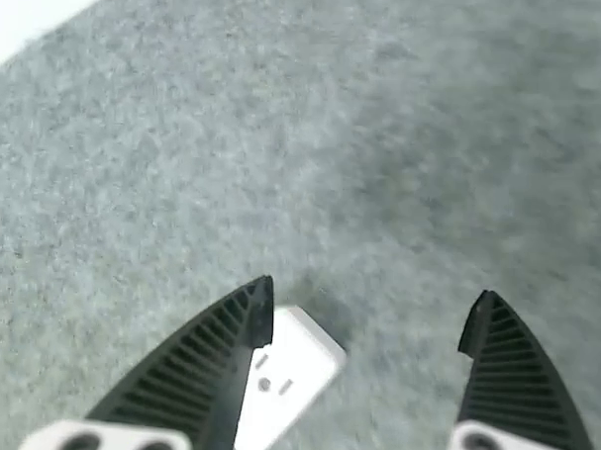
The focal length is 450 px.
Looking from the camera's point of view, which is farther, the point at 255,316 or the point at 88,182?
the point at 88,182

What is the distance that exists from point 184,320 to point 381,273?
0.088m

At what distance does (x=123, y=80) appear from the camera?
22.1 cm

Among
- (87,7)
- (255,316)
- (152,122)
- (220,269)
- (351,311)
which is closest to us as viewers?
(255,316)

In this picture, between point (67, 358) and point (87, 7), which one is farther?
point (87, 7)

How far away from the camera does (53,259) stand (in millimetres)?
223

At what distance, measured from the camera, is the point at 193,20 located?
0.684 ft

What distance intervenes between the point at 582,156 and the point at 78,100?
0.742 ft

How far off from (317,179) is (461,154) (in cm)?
5.6

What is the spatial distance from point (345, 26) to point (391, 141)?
0.054m

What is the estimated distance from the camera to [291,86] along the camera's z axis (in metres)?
0.189

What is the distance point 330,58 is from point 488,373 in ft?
0.452

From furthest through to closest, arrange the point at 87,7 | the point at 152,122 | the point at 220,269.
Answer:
the point at 87,7, the point at 152,122, the point at 220,269

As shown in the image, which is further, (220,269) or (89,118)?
(89,118)

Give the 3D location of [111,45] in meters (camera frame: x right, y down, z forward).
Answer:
(-0.095, -0.090, 0.226)

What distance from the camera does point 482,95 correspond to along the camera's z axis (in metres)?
0.162

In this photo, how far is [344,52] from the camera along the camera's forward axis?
0.183 metres

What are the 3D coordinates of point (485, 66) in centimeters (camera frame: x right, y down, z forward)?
(6.8, -5.8, 16.3)

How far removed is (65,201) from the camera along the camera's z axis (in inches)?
8.84

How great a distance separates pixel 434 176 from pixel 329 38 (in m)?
0.074

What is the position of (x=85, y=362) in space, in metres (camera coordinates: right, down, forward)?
(-0.099, 0.063, 0.210)

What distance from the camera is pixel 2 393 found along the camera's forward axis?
8.88 inches

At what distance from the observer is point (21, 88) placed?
9.62 inches
